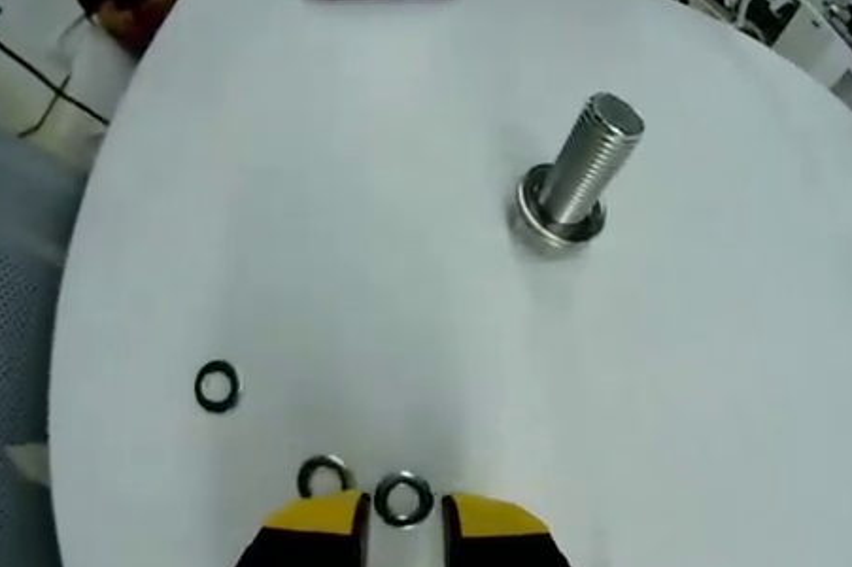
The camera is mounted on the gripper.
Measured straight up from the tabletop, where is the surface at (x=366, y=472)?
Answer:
It's 0 millimeters up.
